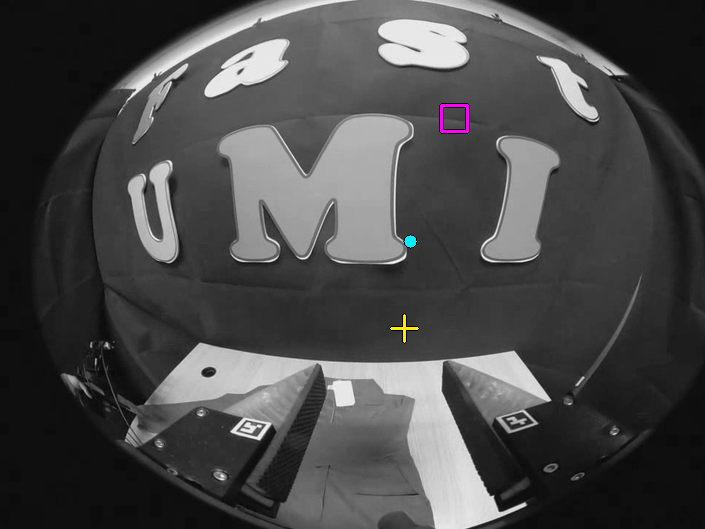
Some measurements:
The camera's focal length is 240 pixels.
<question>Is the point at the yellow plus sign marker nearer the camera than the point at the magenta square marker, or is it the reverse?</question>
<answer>the point at the magenta square marker</answer>
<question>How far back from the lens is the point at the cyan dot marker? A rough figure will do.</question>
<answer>~43 cm</answer>
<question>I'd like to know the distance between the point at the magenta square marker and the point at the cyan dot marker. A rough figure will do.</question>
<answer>~28 cm</answer>
